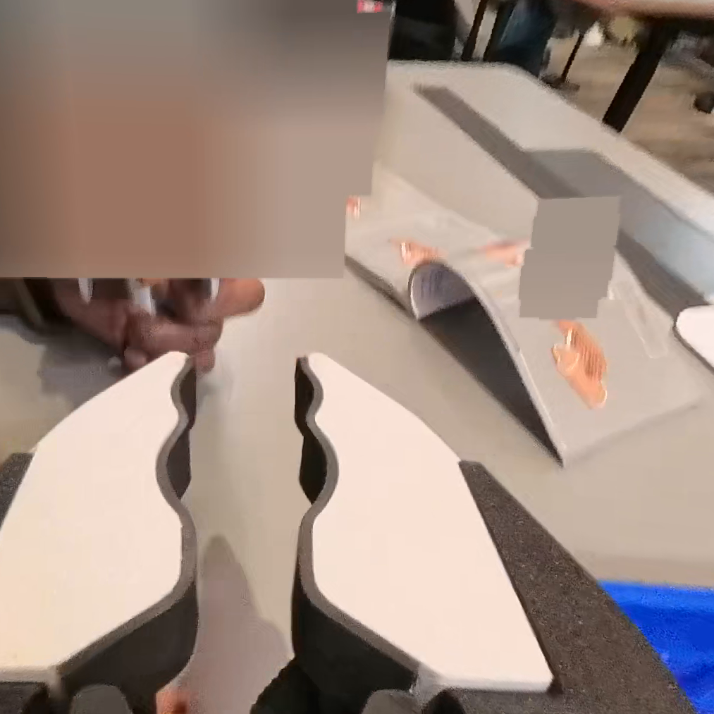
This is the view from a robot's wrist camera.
Measured from the camera, the closer of the surface at x=287, y=324 and the surface at x=510, y=476 is the surface at x=510, y=476.
Between the surface at x=553, y=149 and the surface at x=485, y=332, the one closer to the camera is the surface at x=485, y=332.
The distance between the camera and the surface at x=627, y=42 comes out to 5021 millimetres.
From the surface at x=564, y=58 to the surface at x=627, y=42 it is 1006 millimetres.
Measured from the camera, the surface at x=564, y=58 is 4347 millimetres away.
The distance between the camera and the surface at x=96, y=520 comes out to 74 millimetres.
